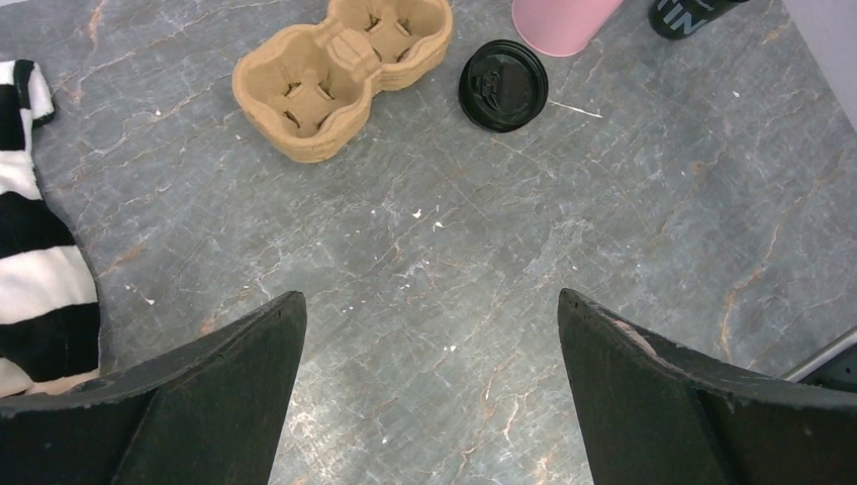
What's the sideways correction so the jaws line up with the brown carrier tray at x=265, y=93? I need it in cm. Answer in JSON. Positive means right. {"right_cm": -15.4}
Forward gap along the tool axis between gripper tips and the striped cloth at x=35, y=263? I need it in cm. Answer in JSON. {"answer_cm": 13.7}
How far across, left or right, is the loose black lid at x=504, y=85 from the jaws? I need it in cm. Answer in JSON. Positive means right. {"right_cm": 7.9}
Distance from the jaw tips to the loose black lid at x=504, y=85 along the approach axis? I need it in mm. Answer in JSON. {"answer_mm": 349}
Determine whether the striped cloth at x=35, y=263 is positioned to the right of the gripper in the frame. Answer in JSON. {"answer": false}
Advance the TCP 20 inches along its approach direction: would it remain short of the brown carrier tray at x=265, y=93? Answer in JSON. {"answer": false}
